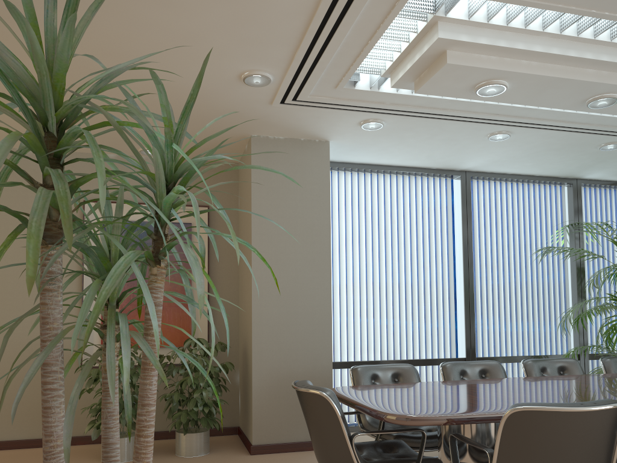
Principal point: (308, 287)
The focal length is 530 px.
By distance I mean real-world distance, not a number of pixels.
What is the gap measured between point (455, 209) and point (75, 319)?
14.9 feet

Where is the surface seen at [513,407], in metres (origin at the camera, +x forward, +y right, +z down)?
(2.39, 0.92, 0.54)

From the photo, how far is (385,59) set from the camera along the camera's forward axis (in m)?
3.71

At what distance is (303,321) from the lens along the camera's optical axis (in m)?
5.16

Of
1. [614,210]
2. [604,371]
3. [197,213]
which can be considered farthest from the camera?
[614,210]

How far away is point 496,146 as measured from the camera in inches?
220

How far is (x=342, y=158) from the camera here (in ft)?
19.5

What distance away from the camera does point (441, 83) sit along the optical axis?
12.0 ft

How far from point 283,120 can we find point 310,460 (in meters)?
3.05

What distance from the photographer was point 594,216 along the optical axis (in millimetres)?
7057

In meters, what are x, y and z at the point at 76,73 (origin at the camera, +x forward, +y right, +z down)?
(3.83, -1.68, -1.55)

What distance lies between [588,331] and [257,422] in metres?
4.60

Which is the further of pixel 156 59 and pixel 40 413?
pixel 40 413

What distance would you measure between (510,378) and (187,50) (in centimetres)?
347

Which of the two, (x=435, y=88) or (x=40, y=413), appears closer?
(x=435, y=88)

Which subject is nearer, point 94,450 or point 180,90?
point 180,90

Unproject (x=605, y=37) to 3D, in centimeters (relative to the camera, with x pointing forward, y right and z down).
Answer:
(347, 194, -163)

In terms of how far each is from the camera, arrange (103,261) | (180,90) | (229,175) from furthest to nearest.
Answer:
(229,175) → (180,90) → (103,261)

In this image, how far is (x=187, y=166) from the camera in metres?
1.17

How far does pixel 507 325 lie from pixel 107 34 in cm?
537

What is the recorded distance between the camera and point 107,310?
130 cm

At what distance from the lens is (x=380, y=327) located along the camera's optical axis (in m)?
6.22

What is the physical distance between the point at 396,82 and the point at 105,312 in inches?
124
